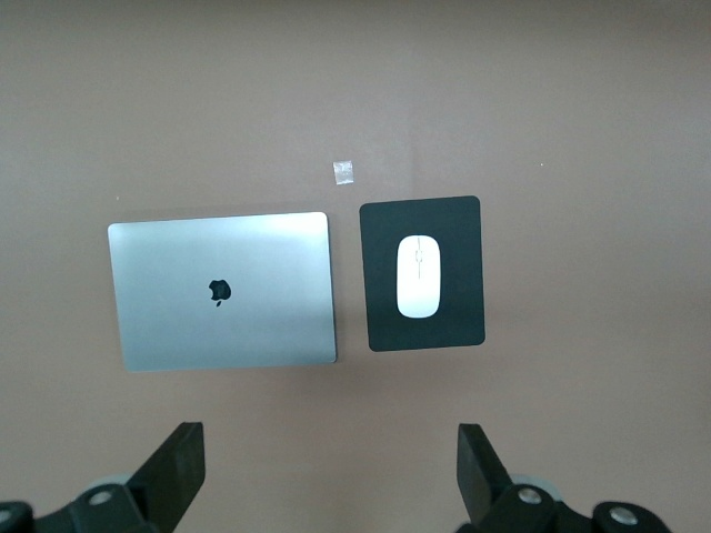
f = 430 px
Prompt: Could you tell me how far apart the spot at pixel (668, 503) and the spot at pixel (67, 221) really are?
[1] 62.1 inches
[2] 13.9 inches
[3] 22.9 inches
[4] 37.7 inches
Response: 4

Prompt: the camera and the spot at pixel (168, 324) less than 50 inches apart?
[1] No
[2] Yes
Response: 2

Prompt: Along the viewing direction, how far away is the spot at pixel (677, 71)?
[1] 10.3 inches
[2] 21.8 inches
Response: 2

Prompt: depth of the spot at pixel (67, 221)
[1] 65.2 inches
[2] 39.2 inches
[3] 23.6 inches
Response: 3

